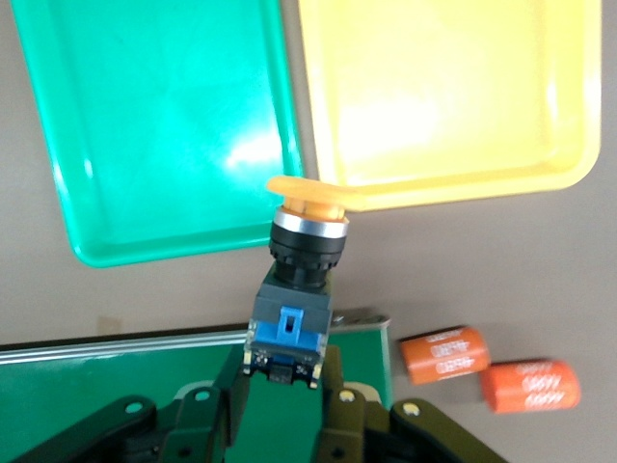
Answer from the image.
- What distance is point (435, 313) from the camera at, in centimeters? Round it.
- 41 centimeters
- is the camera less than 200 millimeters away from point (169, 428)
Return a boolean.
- true
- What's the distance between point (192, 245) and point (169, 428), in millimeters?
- 294 millimeters
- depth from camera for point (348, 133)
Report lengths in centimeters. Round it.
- 38 centimeters
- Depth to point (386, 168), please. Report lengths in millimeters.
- 384 millimeters
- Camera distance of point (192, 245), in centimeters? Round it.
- 38 centimeters
